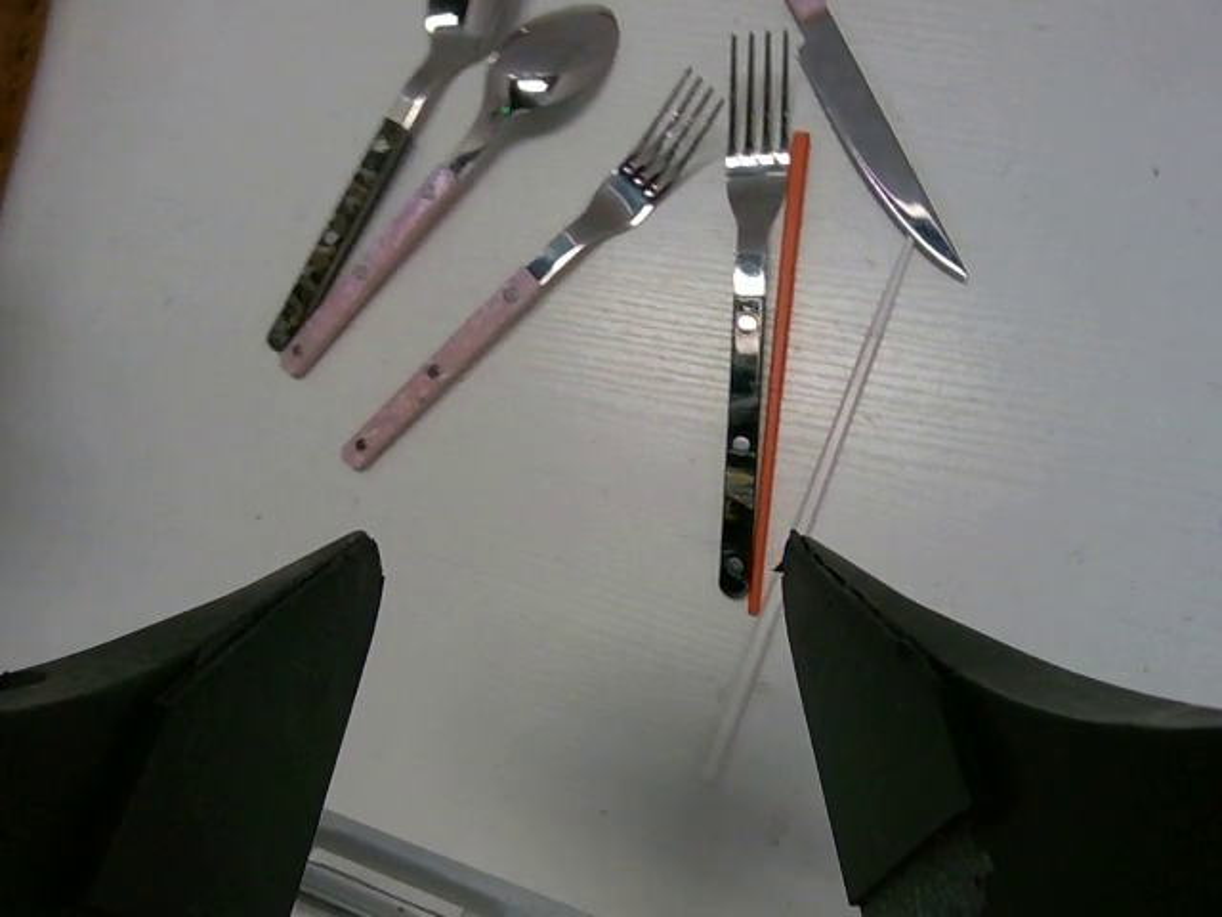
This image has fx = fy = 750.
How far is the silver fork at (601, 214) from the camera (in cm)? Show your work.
True size ≈ 19.2 cm
Edge pixels: (402, 435), (712, 92)
Size in pixels = √((712 − 402)² + (435 − 92)²) = 462 px
Distance = focal length × true size ÷ size in pixels = 750 × 19.2 ÷ 462 = 31.2 cm
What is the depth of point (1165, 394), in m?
0.259
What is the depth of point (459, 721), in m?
0.313
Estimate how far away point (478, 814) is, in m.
0.308
